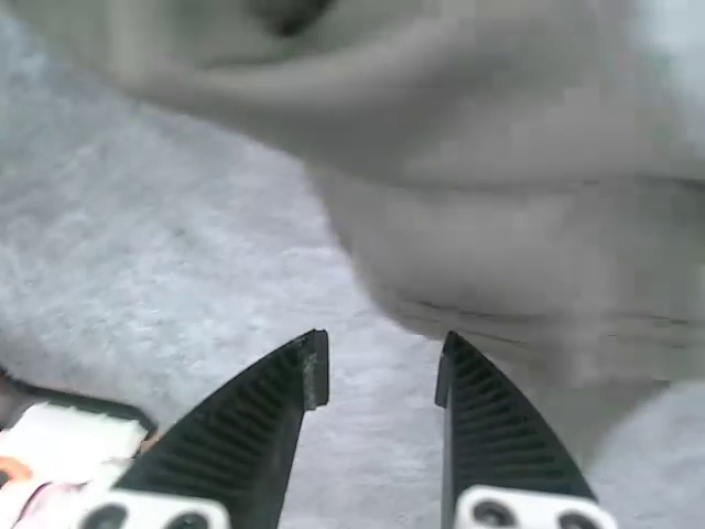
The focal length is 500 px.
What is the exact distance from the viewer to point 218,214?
0.564ft

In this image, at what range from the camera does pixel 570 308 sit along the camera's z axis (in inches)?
6.45

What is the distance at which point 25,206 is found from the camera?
180mm

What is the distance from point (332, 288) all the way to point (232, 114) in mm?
70

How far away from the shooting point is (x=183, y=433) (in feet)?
0.30

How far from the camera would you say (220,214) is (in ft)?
0.56

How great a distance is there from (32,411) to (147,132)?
0.539 ft

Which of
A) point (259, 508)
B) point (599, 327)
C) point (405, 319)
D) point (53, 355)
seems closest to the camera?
point (259, 508)

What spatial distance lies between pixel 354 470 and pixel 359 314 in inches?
3.83

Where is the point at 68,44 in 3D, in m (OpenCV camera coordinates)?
(-0.086, -0.064, 0.145)

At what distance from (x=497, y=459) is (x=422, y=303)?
9.4 centimetres

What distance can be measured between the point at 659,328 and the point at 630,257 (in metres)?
0.03

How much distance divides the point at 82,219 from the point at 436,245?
0.13 metres

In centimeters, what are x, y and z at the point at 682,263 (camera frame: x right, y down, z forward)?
(9.9, 0.0, 15.5)

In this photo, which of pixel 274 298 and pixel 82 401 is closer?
pixel 274 298

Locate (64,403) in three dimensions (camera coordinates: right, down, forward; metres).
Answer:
(-0.145, 0.067, 0.241)

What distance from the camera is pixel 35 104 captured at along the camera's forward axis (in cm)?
15.8

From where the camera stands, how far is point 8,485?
0.808ft

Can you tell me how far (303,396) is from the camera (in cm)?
11.8

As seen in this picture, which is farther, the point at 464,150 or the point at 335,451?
the point at 335,451

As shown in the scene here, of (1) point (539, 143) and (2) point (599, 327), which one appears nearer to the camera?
(1) point (539, 143)

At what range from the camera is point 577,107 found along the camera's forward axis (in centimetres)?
13.4

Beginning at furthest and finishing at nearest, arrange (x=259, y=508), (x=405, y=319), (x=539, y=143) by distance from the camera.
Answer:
(x=405, y=319)
(x=539, y=143)
(x=259, y=508)
